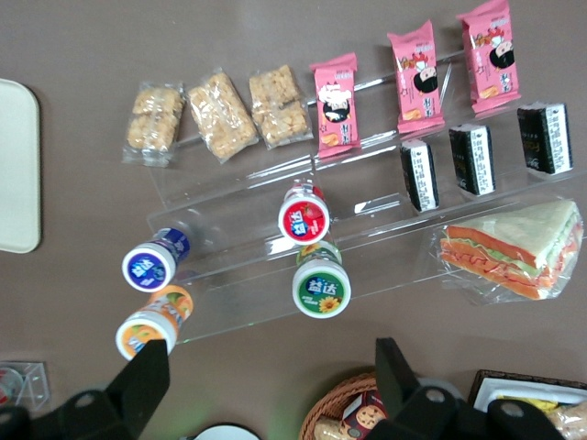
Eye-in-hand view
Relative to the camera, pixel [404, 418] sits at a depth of 8.5 cm.
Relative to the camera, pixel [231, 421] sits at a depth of 66.2 cm.
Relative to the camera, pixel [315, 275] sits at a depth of 33.0 cm.
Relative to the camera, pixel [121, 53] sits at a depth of 49.4 cm.
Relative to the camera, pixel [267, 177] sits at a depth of 53.2 cm.
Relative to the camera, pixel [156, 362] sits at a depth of 12.7 cm.
